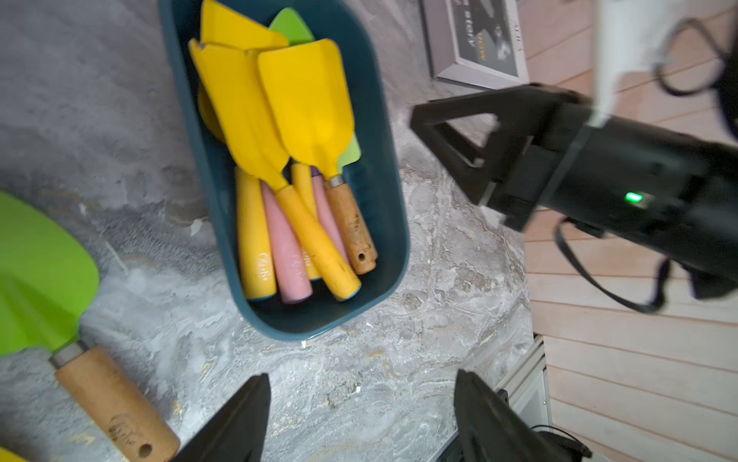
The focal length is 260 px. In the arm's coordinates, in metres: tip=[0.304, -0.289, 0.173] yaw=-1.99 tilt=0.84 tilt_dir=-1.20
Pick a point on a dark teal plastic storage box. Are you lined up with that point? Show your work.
Dark teal plastic storage box: at (319, 312)
Where the gripper would land if it went straight down: (275, 331)
Gap right in the picture ≈ 0.041 m
Gap up in the picture ≈ 0.003 m
Picture right, in the arm's axes = (cos(yaw), sin(yaw)) = (cos(-1.99), sin(-1.99)) = (-0.407, -0.913)
Picture up, in the arm's axes = (-sin(yaw), cos(yaw)) = (0.913, -0.407)
Move = gap right × picture right + gap up × picture up = 0.041 × (-0.407, -0.913) + 0.003 × (0.913, -0.407) = (-0.014, -0.039) m
Target = tip + move = (0.304, -0.289) + (-0.014, -0.039) = (0.290, -0.328) m
Distance to move = √((-0.014)² + (-0.039)²) = 0.041 m
Lined up (within 0.02 m)? 0.041 ≥ 0.02, so no
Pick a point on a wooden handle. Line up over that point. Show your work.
Wooden handle: at (93, 379)
Where the gripper would land if it went straight down: (275, 331)
Gap right in the picture ≈ -0.089 m
Gap up in the picture ≈ -0.022 m
Picture right, in the arm's axes = (cos(yaw), sin(yaw)) = (cos(-1.99), sin(-1.99)) = (-0.407, -0.913)
Picture up, in the arm's axes = (-sin(yaw), cos(yaw)) = (0.913, -0.407)
Move = gap right × picture right + gap up × picture up = -0.089 × (-0.407, -0.913) + (-0.022) × (0.913, -0.407) = (0.016, 0.090) m
Target = tip + move = (0.304, -0.289) + (0.016, 0.090) = (0.320, -0.199) m
Distance to move = √(0.016² + 0.090²) = 0.091 m
Lined up before moving (within 0.02 m)? 0.091 ≥ 0.02, so no
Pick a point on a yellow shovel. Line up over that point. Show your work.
Yellow shovel: at (226, 66)
Where the gripper would land if it went straight down: (275, 331)
Gap right in the picture ≈ -0.034 m
Gap up in the picture ≈ 0.159 m
Picture right, in the arm's axes = (cos(yaw), sin(yaw)) = (cos(-1.99), sin(-1.99)) = (-0.407, -0.913)
Picture up, in the arm's axes = (-sin(yaw), cos(yaw)) = (0.913, -0.407)
Move = gap right × picture right + gap up × picture up = -0.034 × (-0.407, -0.913) + 0.159 × (0.913, -0.407) = (0.159, -0.034) m
Target = tip + move = (0.304, -0.289) + (0.159, -0.034) = (0.463, -0.323) m
Distance to move = √(0.159² + (-0.034)²) = 0.163 m
Lined up before moving (within 0.02 m)? 0.163 ≥ 0.02, so no
